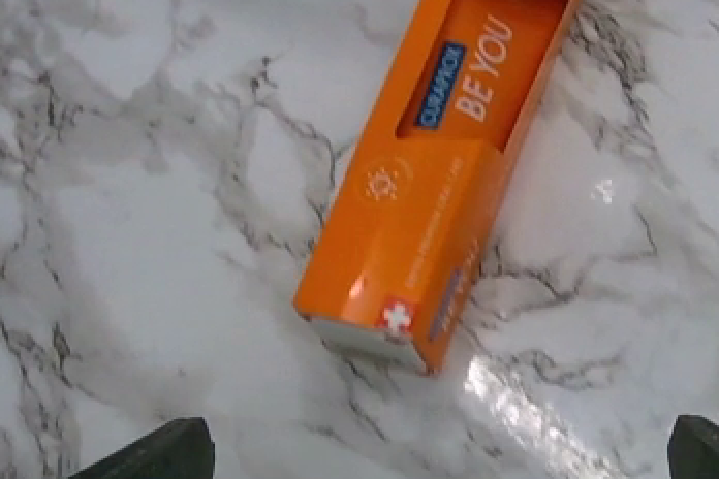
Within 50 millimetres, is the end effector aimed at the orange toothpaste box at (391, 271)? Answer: yes
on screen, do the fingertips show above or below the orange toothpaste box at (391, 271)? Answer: below
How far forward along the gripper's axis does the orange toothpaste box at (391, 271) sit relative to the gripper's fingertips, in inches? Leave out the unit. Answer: 2.7
